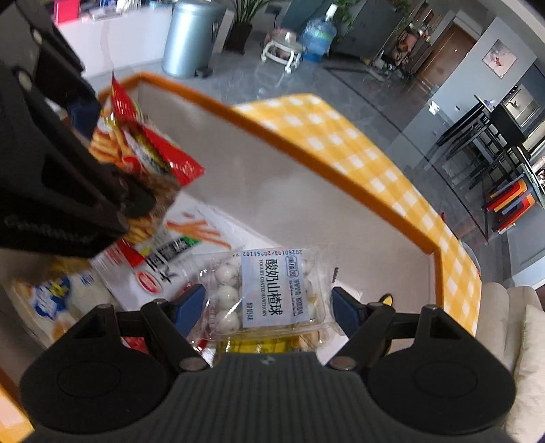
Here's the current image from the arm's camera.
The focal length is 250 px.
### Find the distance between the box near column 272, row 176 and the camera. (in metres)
~0.188 m

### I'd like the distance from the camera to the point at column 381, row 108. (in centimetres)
~185.3 cm

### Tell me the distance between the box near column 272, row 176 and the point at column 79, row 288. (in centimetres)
~15.6 cm

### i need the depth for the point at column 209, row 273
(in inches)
~5.7 in

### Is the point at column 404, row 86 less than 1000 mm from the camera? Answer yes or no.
no

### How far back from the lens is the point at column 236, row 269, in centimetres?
~14.1 cm

